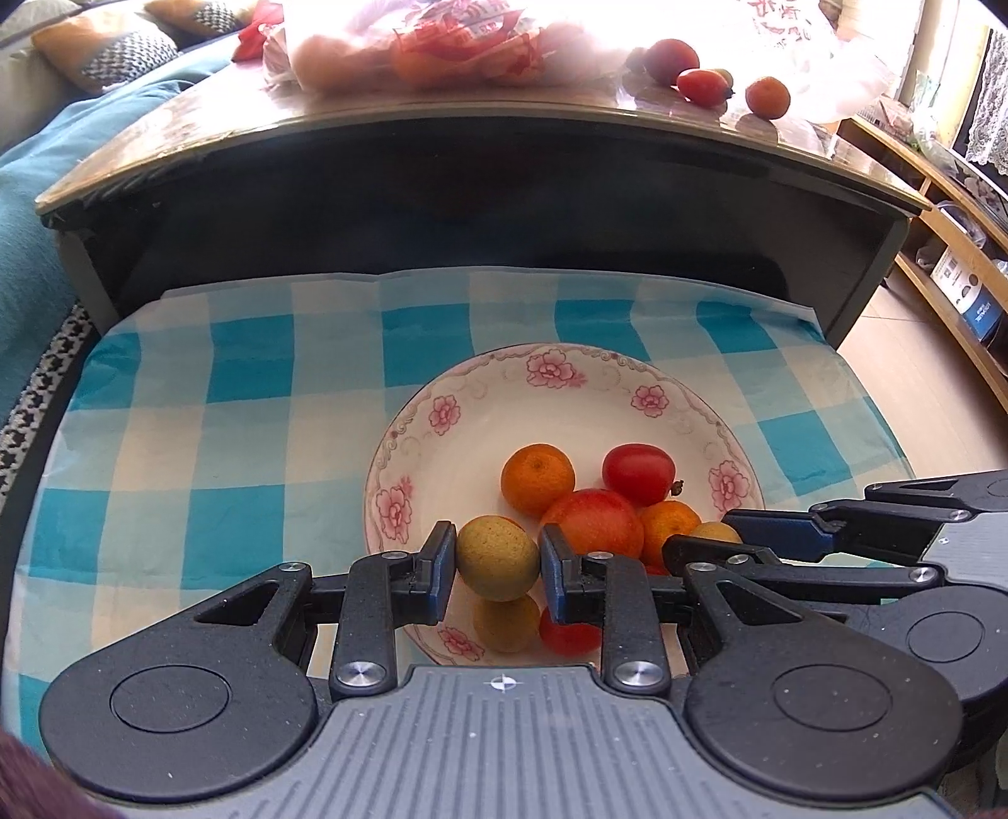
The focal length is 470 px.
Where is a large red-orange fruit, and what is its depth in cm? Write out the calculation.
Pixel: (593, 518)
Endpoints: (542, 518), (642, 525)
Size in pixels = sqrt((642 - 542)^2 + (525 - 518)^2) = 100 px
Physical size ≈ 4.2 cm
Depth = focal length * physical size / size in pixels = 470 * 4.2 / 100 = 19.7 cm
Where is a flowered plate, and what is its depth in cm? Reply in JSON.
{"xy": [442, 453], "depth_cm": 22.9}
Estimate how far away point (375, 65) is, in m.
0.172
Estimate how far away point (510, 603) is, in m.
0.168
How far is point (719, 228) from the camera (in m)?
0.280
